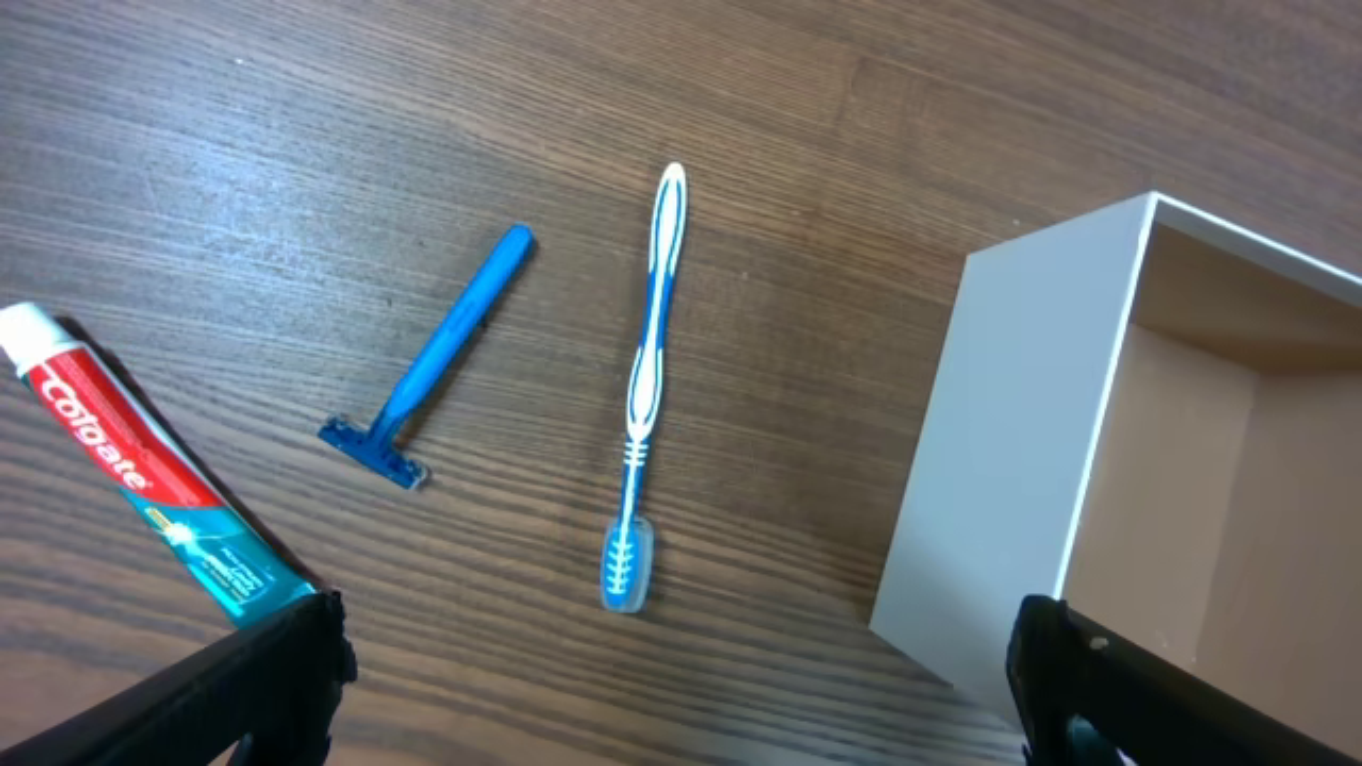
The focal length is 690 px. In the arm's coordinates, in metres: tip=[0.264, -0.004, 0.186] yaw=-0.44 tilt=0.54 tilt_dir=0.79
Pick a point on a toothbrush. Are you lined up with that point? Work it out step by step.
Toothbrush: at (626, 556)
Going straight down, the gripper lands at: (585, 486)
Offset right in the image ≈ 0.015 m
Offset up in the image ≈ -0.025 m
Image right, in the arm's axes = (cos(yaw), sin(yaw)) = (cos(-0.44), sin(-0.44)) = (0.905, -0.426)
Image up, in the arm's axes = (-sin(yaw), cos(yaw)) = (0.426, 0.905)
Move = offset right * image right + offset up * image up = 0.015 * (0.905, -0.426) + (-0.025) * (0.426, 0.905) = (0.003, -0.029) m
New position = tip + move = (0.264, -0.004) + (0.003, -0.029) = (0.267, -0.033) m
Distance to move = sqrt(0.003^2 + (-0.029)^2) = 0.029 m
Lined up (within 0.02 m)? 0.029 >= 0.02, so no
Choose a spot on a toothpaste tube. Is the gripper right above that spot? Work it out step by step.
Toothpaste tube: at (252, 584)
Going straight down, the gripper lands at: (585, 486)
Offset right in the image ≈ -0.124 m
Offset up in the image ≈ -0.033 m
Image right, in the arm's axes = (cos(yaw), sin(yaw)) = (cos(-0.44), sin(-0.44)) = (0.905, -0.426)
Image up, in the arm's axes = (-sin(yaw), cos(yaw)) = (0.426, 0.905)
Move = offset right * image right + offset up * image up = -0.124 * (0.905, -0.426) + (-0.033) * (0.426, 0.905) = (-0.126, 0.023) m
New position = tip + move = (0.264, -0.004) + (-0.126, 0.023) = (0.138, 0.019) m
Distance to move = sqrt((-0.126)^2 + 0.023^2) = 0.128 m
Lined up (within 0.02 m)? 0.128 >= 0.02, so no
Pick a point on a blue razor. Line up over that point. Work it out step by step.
Blue razor: at (367, 445)
Going straight down, the gripper lands at: (585, 486)
Offset right in the image ≈ -0.084 m
Offset up in the image ≈ 0.018 m
Image right, in the arm's axes = (cos(yaw), sin(yaw)) = (cos(-0.44), sin(-0.44)) = (0.905, -0.426)
Image up, in the arm's axes = (-sin(yaw), cos(yaw)) = (0.426, 0.905)
Move = offset right * image right + offset up * image up = -0.084 * (0.905, -0.426) + 0.018 * (0.426, 0.905) = (-0.068, 0.052) m
New position = tip + move = (0.264, -0.004) + (-0.068, 0.052) = (0.196, 0.048) m
Distance to move = sqrt((-0.068)^2 + 0.052^2) = 0.086 m
Already lined up (within 0.02 m)? 0.086 >= 0.02, so no
